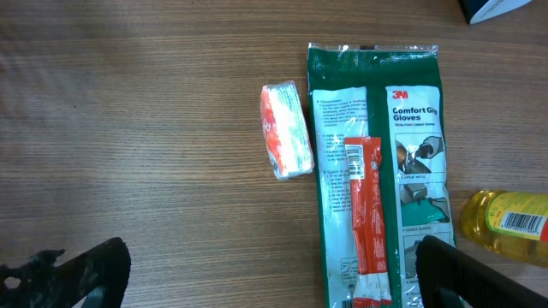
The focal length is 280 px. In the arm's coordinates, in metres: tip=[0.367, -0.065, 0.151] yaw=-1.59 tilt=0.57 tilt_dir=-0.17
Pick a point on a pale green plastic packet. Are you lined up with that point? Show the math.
Pale green plastic packet: at (375, 97)
Where the gripper would land: (255, 210)
Gap right in the picture ~ 0.111 m
Gap up in the picture ~ 0.106 m
Picture right, in the arm's axes = (cos(yaw), sin(yaw)) = (cos(-1.59), sin(-1.59)) = (-0.019, -1.000)
Picture up, in the arm's axes = (-sin(yaw), cos(yaw)) = (1.000, -0.019)
Move = gap right * picture right + gap up * picture up = 0.111 * (-0.019, -1.000) + 0.106 * (1.000, -0.019) = (0.104, -0.113) m
Target = tip + move = (0.367, -0.065) + (0.104, -0.113) = (0.471, -0.178) m
Distance to move = sqrt(0.104**2 + (-0.113)**2) = 0.154 m
Lined up (within 0.02 m)? 0.154 >= 0.02, so no
